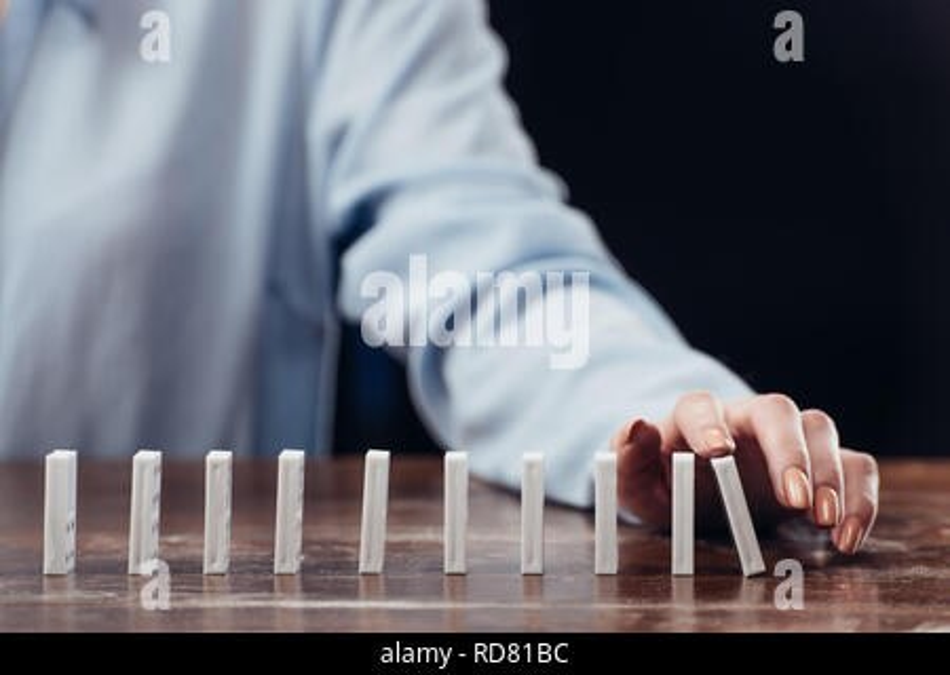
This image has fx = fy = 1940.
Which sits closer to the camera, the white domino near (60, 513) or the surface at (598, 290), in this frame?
The white domino near (60, 513).
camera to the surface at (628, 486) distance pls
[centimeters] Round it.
About 84 centimeters.
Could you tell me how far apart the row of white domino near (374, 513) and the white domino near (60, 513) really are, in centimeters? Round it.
About 12 centimeters.
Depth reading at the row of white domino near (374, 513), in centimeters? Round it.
About 76 centimeters.
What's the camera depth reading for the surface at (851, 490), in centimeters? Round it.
About 80 centimeters.
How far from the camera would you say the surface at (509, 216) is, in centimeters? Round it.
About 113 centimeters.
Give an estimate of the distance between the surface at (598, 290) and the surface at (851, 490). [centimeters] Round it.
About 31 centimeters.
